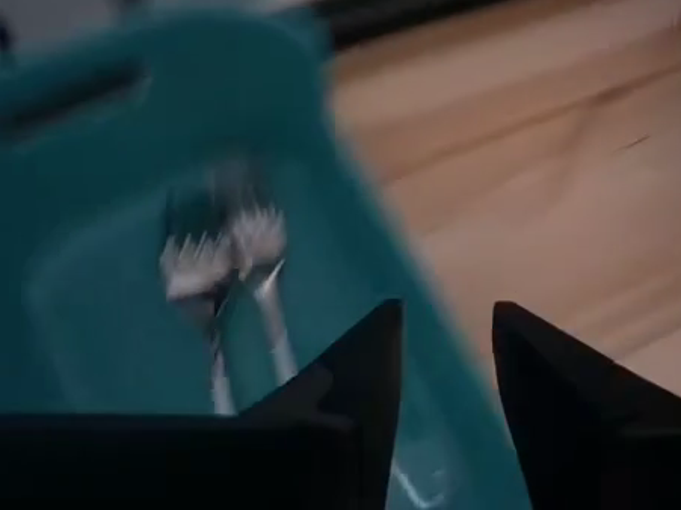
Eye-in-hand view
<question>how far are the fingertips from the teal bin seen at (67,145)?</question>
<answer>134 mm</answer>
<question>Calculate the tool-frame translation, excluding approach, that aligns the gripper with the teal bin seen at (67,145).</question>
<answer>left 118 mm / up 32 mm</answer>
